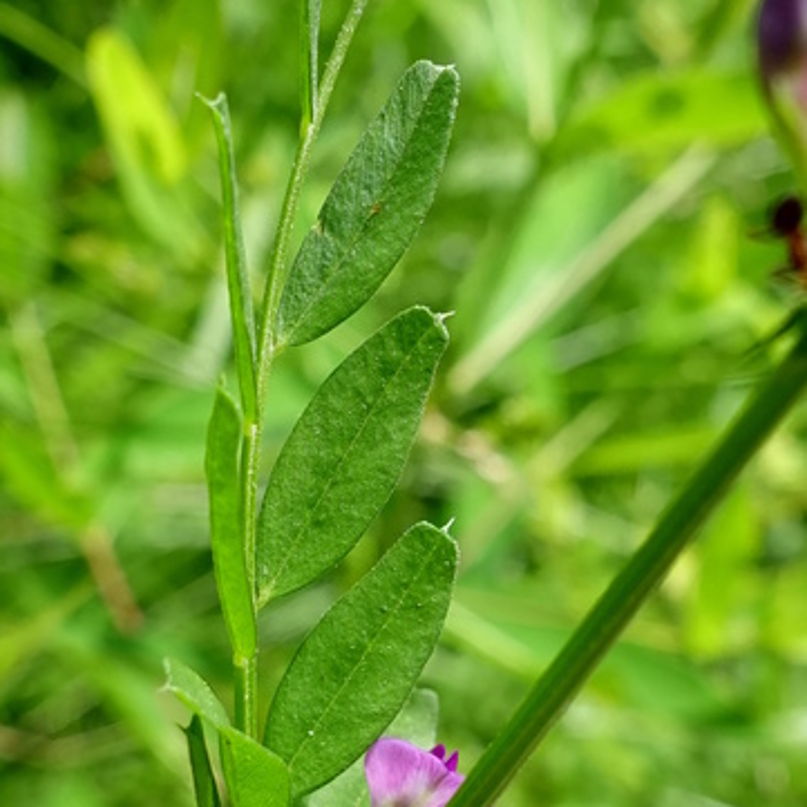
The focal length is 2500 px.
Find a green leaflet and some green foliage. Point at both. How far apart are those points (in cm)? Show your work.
Green leaflet: pixel (235, 260), depth ≈ 15.4 cm
Green foliage: pixel (347, 452), depth ≈ 16.1 cm
Difference in the image plane ≈ 1.4 cm
Depth difference = 16.1 - 15.4 = 0.7 cm
Total distance = √(difference in the image plane² + depth difference²) = √(1.4² + 0.7²) = 1.6 cm
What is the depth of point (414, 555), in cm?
15.6
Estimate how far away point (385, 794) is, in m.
0.163
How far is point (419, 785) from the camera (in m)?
0.162
